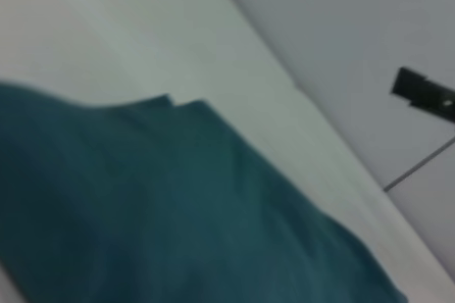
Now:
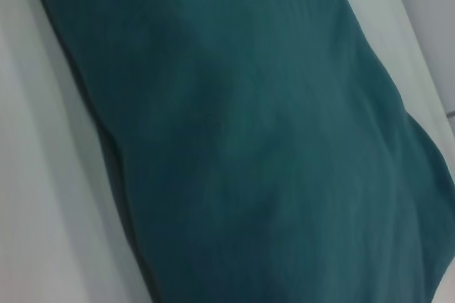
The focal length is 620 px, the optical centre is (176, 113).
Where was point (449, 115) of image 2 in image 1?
[386, 189]
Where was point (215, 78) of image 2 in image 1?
[128, 257]
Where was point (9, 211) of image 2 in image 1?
out of view
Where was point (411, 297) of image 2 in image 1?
out of view
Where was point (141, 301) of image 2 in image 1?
out of view
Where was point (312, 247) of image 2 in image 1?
out of view
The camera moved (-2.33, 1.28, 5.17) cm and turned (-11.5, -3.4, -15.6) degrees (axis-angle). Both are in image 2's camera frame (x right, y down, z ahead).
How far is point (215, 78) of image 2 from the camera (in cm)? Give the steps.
Same point in image 1: (128, 257)
Lens distortion: small
Without the rotation = (128, 257) rotated by (11.5, 3.4, 15.6) degrees = (146, 119)
Shift in x = 146 - 215 = -69 px
Pixels from centre = 146 - 176 = -30 px
Depth = (focal length * move right - pixels from centre * move ahead) / shift = (620 * (-2.33) - (-30) * 5.17) / (-69) = (-1444.6 - (-155.1)) / (-69) = -1289.5 / (-69) = 18.7 cm
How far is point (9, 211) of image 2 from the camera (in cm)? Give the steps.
Same point in image 1: out of view, so can't triangulate
Depth by eye: about 16.1 cm
